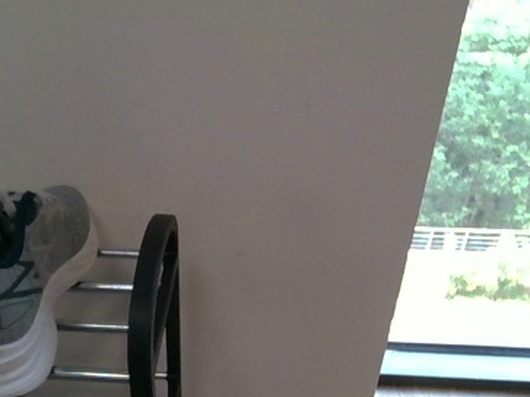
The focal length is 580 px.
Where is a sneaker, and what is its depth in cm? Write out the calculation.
Pixel: (25, 247)
Endpoints: (13, 395), (20, 194)
Apparent size = √((20 - 13)² + (395 - 194)²) = 201 px
Real size ≈ 14.0 cm
Depth = focal length · real size / apparent size = 580 · 14.0 / 201 = 40.4 cm
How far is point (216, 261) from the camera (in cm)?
60.0
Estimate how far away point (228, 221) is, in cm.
57.5
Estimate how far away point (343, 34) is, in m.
0.479
